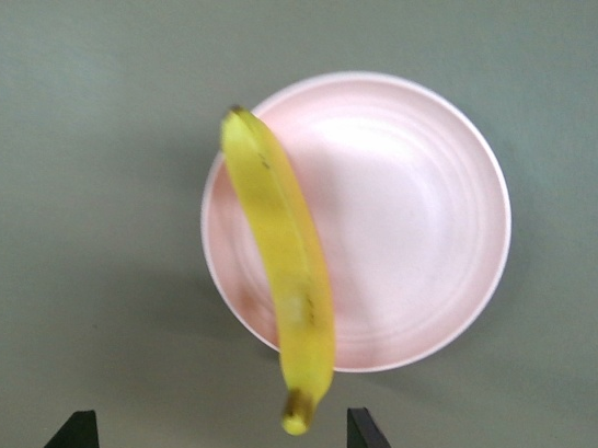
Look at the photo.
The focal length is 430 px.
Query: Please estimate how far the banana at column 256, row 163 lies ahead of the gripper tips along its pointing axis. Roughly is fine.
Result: It's 11 centimeters.
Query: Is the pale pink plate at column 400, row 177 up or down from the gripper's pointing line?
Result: It's up in the gripper's frame.
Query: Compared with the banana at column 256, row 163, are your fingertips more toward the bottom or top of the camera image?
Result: The fingertips are nearer the bottom of the camera image than the banana at column 256, row 163.
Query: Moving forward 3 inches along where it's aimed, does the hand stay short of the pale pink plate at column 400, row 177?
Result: Yes
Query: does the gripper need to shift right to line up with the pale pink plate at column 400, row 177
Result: Yes
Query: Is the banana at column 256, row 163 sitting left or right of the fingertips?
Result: Hmm, right.
